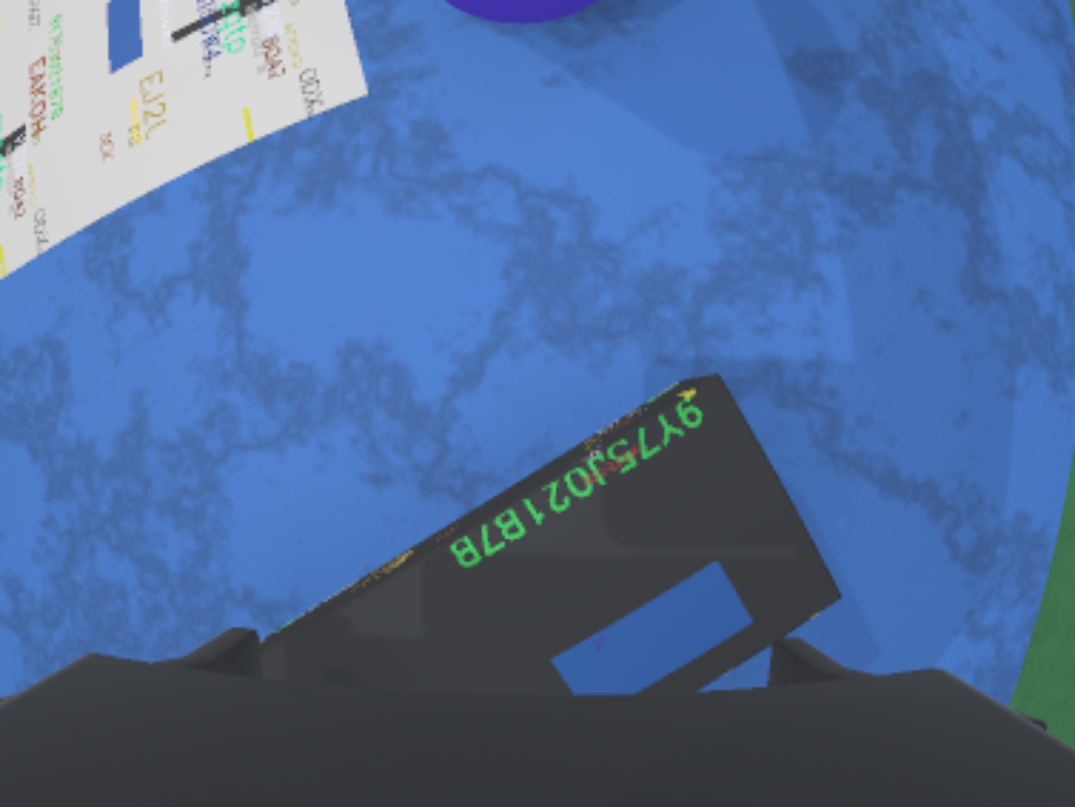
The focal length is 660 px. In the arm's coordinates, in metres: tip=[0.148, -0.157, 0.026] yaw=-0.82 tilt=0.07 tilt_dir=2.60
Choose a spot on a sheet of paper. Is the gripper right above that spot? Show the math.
Sheet of paper: pixel (69, 86)
Where the gripper would land: (519, 663)
Error right in the image ≈ -0.177 m
Error up in the image ≈ 0.174 m
Image right, in the arm's axes = (cos(yaw), sin(yaw)) = (cos(-0.82), sin(-0.82)) = (0.682, -0.731)
Image up, in the arm's axes = (-sin(yaw), cos(yaw)) = (0.731, 0.682)
Move = error right * image right + error up * image up = -0.177 * (0.682, -0.731) + 0.174 * (0.731, 0.682) = (0.006, 0.248) m
Goal = tip + move = (0.148, -0.157) + (0.006, 0.248) = (0.154, 0.091) m
Distance to move = sqrt(0.006^2 + 0.248^2) = 0.248 m
Lined up (within 0.02 m)? 0.248 >= 0.02, so no
